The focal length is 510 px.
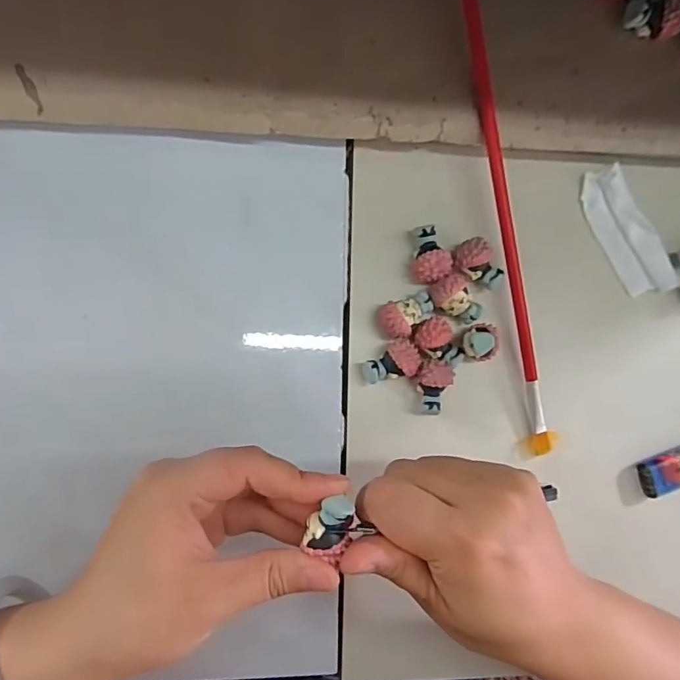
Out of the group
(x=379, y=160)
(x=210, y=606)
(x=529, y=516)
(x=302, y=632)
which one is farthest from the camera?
(x=379, y=160)

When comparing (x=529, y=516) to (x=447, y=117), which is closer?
(x=529, y=516)

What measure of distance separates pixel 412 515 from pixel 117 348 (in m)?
0.178

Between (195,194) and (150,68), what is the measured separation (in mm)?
58

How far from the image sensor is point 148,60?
0.827 ft

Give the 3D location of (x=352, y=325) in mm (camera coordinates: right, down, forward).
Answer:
(6, -6, 282)

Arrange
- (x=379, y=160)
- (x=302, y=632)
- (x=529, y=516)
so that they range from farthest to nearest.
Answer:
(x=379, y=160), (x=302, y=632), (x=529, y=516)

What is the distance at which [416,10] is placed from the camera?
0.285 metres

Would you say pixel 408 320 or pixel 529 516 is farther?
pixel 408 320

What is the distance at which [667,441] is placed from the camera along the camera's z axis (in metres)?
0.319

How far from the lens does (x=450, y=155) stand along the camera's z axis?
297 mm

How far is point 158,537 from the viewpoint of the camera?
0.163 m

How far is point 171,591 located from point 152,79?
0.232 m

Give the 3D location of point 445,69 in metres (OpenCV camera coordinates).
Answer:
(0.051, -0.134, 0.285)

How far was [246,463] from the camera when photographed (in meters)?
0.176

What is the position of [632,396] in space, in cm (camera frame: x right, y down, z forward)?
(17.3, 3.7, 32.0)

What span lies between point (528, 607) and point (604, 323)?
0.194 metres

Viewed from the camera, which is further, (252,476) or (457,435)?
(457,435)

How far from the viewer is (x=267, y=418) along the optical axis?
0.279 meters

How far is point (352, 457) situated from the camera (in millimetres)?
275

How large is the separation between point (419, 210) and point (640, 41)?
14.4cm

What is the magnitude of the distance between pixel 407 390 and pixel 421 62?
0.167 meters

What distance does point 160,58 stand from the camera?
9.98 inches
